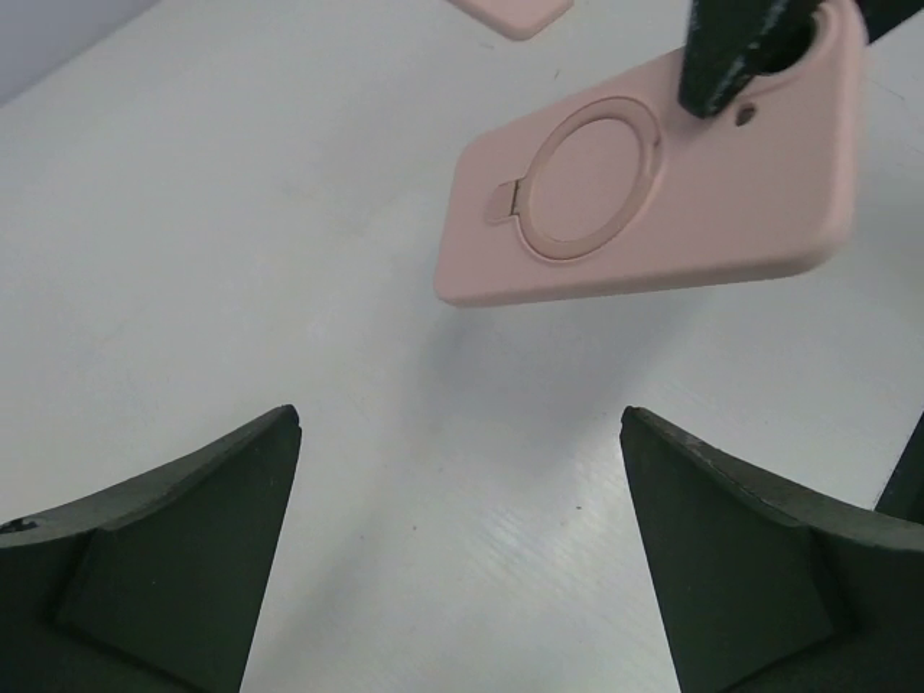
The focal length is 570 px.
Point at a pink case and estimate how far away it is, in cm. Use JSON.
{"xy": [604, 194], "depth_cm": 17.7}
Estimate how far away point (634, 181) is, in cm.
16.8
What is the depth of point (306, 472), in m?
0.329
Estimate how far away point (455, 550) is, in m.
0.311
